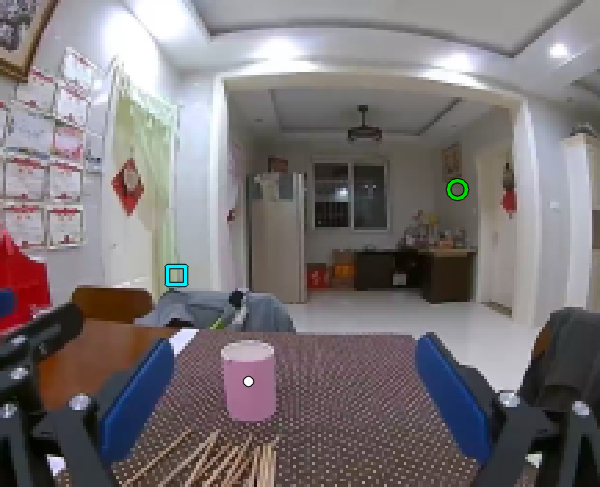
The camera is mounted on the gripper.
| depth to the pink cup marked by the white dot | 0.39 metres |
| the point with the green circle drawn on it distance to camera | 4.07 metres |
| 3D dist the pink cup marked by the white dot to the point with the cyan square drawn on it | 2.20 metres |
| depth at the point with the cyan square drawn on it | 2.37 metres |
